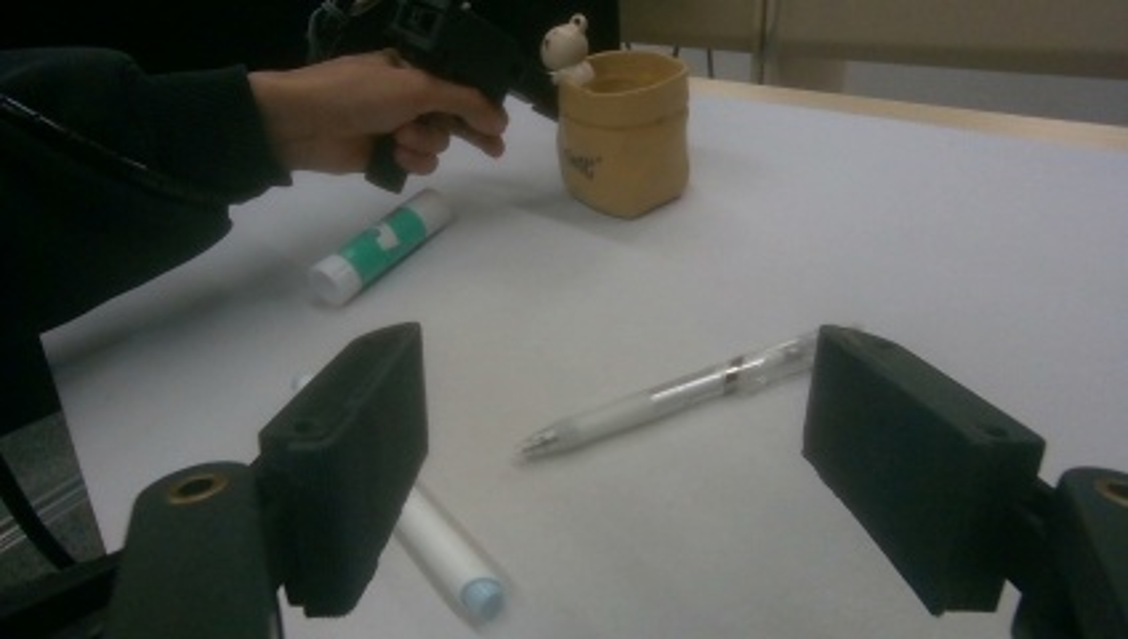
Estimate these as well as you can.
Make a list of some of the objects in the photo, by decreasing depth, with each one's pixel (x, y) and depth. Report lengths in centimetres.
green glue stick: [371, 254]; 32.8 cm
clear pen: [746, 374]; 22.8 cm
white marker: [448, 560]; 18.2 cm

